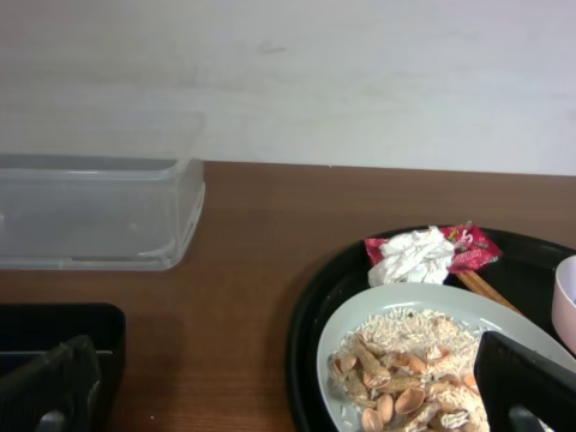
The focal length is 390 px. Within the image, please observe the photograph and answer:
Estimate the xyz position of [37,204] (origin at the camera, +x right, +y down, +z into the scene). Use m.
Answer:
(-0.228, -0.010, 0.354)

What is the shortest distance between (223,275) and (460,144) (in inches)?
16.92

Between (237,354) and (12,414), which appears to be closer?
(12,414)

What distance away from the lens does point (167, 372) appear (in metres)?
0.284

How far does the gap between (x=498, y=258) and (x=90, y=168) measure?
580 millimetres

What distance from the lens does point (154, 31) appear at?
53.2 cm

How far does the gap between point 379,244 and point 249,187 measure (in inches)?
8.76

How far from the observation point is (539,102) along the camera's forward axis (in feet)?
1.855

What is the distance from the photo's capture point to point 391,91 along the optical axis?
0.563 metres

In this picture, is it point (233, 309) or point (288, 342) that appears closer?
point (288, 342)

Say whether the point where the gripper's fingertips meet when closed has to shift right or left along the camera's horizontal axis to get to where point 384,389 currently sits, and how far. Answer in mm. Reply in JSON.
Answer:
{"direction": "right", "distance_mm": 64}

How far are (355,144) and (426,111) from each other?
114 millimetres

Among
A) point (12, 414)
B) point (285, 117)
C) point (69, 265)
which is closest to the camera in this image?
point (12, 414)

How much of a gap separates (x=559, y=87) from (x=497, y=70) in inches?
3.86

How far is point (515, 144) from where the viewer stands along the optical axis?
59.8 cm

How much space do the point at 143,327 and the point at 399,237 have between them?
251 mm

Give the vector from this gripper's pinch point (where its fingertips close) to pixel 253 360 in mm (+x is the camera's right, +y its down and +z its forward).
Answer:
(-26, 76, 201)

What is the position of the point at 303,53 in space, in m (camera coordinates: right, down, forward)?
(0.021, -0.226, 0.541)

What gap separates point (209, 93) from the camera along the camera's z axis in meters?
0.570

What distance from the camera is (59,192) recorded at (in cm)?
34.3

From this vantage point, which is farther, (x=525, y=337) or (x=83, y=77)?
(x=83, y=77)

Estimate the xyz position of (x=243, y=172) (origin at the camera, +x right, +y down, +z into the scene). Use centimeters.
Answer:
(-6.8, -6.6, 58.7)

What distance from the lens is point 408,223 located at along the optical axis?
0.476 meters

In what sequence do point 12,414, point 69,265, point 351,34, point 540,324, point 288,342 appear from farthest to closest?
point 351,34, point 69,265, point 540,324, point 288,342, point 12,414

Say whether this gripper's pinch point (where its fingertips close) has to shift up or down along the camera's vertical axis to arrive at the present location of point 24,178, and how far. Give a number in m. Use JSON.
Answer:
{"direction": "up", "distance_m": 0.066}

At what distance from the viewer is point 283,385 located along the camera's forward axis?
27.8 centimetres

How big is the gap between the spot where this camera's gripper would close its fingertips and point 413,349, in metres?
0.218
